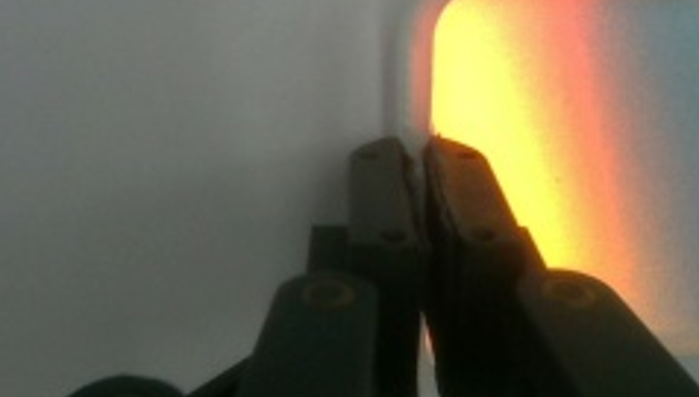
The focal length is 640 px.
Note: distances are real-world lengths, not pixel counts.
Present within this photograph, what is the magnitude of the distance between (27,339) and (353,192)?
0.071 metres

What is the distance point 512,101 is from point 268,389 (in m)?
0.058

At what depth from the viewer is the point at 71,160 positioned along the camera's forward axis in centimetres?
10.8

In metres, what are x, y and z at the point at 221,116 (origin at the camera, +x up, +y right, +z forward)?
(0.014, -0.022, 0.110)

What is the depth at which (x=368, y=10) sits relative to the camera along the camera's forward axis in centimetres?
10.1

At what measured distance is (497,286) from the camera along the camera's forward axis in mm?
75

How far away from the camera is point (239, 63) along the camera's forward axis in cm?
10.7

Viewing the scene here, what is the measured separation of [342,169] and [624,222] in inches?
1.87

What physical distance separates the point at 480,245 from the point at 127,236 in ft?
0.220

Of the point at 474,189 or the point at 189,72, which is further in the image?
the point at 189,72

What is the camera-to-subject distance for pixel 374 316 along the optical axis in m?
0.066

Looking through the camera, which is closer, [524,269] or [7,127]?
[524,269]

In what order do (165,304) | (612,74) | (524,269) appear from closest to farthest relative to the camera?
(524,269) → (612,74) → (165,304)

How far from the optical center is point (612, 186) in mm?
101

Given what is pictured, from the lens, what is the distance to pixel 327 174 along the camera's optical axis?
9.8cm

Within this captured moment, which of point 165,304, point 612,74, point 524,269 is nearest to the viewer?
point 524,269

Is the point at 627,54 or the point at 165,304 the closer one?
the point at 627,54

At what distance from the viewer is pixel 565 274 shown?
0.240 feet

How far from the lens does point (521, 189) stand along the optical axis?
0.100 metres

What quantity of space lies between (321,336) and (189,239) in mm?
59

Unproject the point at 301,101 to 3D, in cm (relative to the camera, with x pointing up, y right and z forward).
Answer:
(1.7, -0.8, 10.9)

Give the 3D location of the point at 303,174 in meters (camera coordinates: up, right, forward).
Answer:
(0.004, -0.007, 0.103)
